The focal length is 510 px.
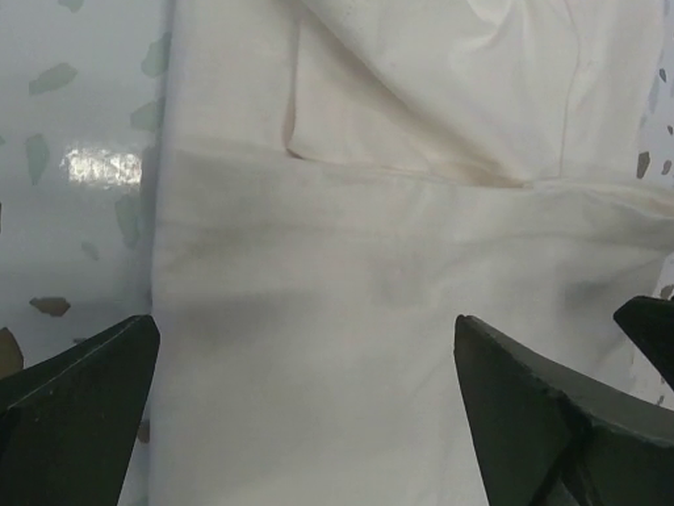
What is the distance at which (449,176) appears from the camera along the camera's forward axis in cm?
24.5

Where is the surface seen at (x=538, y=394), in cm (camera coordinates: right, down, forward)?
(3.5, 2.5, 9.1)

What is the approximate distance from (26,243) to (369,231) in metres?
0.130

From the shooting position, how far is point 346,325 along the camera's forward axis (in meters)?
0.224

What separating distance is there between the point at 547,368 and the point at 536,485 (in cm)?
2.2

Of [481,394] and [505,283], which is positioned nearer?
[481,394]

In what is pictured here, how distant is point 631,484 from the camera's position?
0.211ft

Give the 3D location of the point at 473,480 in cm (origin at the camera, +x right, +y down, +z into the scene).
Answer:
(7.4, 12.3, 28.0)

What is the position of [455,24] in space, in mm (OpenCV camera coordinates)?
(55, -107, 237)

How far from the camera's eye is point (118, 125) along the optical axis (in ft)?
0.547

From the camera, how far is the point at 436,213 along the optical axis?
0.789 ft

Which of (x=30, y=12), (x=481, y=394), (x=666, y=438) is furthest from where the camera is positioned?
(x=30, y=12)

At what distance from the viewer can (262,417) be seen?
0.207 meters

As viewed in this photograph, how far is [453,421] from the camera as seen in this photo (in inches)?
10.40

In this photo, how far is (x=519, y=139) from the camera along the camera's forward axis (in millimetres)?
269

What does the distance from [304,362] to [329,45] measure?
0.427 ft

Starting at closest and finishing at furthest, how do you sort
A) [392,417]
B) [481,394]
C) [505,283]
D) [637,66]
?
1. [481,394]
2. [392,417]
3. [505,283]
4. [637,66]

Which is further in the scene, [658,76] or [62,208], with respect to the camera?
[658,76]

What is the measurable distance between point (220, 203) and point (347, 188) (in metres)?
0.056

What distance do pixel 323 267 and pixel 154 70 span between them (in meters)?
0.098

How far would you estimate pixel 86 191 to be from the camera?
164 mm

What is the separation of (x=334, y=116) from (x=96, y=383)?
0.458 ft

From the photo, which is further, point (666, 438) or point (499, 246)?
point (499, 246)
